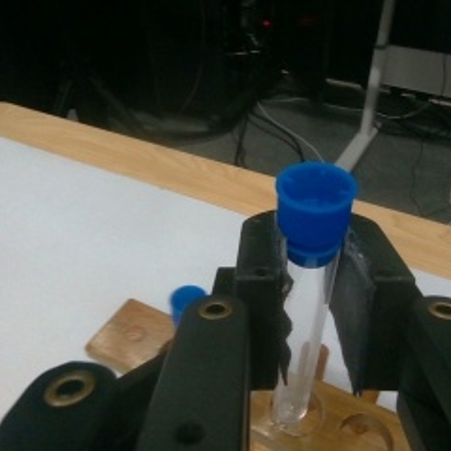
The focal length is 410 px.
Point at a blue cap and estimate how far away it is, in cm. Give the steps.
Position in the image: (314, 185)
Edge pixels: (316, 162), (316, 265)
Size in pixels = 265 - 162 = 103 px
Physical size: about 1.9 cm
Depth = focal length * physical size / size in pixels = 410 * 1.9 / 103 = 7.6 cm
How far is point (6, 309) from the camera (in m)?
0.320
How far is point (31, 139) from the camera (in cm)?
55.3
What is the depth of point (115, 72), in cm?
154.5
